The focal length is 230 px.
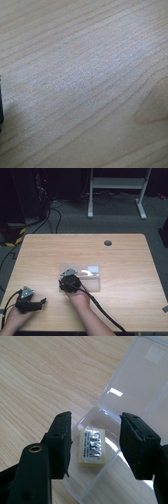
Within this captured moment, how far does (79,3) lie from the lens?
0.436ft

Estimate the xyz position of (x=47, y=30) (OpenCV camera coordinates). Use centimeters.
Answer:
(-1.9, -2.9, 12.3)

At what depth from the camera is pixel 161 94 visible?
111mm

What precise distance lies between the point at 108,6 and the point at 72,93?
0.057 meters

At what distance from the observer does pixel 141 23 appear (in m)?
0.129

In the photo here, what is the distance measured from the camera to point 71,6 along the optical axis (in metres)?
0.131

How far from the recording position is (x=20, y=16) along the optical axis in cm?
12.6

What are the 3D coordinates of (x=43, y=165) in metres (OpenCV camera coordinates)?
(-0.016, 0.032, 0.094)

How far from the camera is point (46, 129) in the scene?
100 millimetres

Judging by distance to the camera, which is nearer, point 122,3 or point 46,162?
point 46,162

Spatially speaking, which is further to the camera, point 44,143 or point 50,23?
point 50,23

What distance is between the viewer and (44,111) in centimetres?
10.4

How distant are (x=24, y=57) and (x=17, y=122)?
0.109 ft

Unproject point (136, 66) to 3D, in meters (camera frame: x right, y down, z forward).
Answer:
(0.025, -0.009, 0.117)

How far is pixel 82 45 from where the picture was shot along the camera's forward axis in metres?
0.120

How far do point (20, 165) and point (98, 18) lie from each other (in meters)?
0.084

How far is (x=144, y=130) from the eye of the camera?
0.338ft

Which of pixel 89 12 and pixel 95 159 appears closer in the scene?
pixel 95 159

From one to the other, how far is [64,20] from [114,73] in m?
0.041

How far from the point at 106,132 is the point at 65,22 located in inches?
2.49
